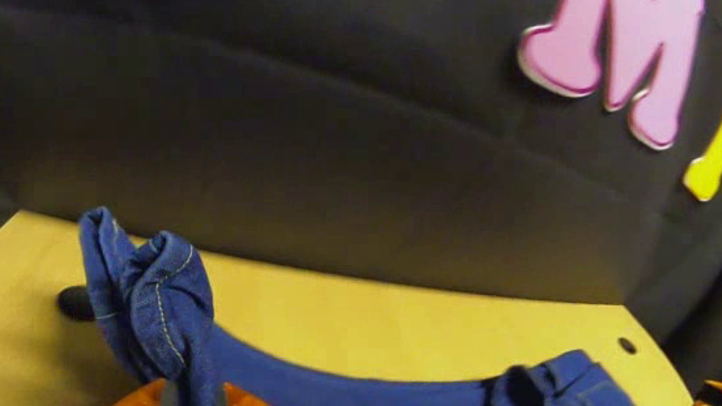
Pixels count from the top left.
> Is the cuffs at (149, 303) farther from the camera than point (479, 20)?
No
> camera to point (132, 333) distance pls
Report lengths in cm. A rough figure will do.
Maybe 13 centimetres.
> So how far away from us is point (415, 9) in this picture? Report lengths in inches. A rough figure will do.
I'd say 10 inches.
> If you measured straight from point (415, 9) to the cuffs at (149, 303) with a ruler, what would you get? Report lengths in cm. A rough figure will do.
Roughly 26 centimetres.
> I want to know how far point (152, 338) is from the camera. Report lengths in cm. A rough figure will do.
Roughly 13 centimetres.
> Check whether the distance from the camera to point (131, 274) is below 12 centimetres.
No
